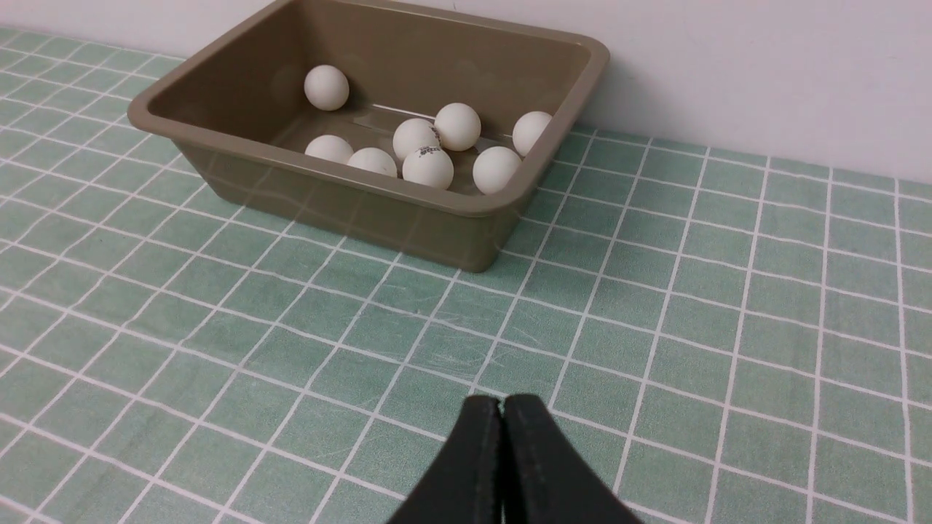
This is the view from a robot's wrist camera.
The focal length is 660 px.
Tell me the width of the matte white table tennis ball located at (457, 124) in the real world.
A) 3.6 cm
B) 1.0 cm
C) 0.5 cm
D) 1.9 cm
A)
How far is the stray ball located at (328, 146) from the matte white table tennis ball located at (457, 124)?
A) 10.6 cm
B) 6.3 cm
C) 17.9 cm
A)
